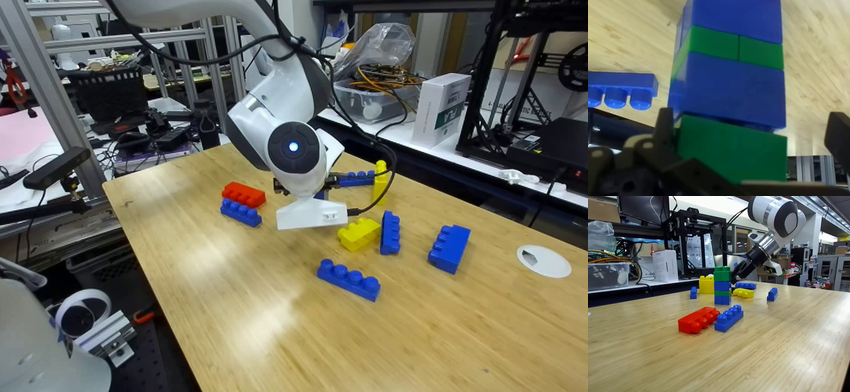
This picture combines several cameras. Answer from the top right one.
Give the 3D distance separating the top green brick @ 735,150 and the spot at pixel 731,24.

Around 0.079 m.

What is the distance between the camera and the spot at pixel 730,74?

Around 0.165 m.

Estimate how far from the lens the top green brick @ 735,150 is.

Around 0.152 m.

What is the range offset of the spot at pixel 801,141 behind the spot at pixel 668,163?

Around 0.509 m.

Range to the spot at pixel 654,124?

Around 0.550 m.

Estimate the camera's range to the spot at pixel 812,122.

Around 0.480 m.

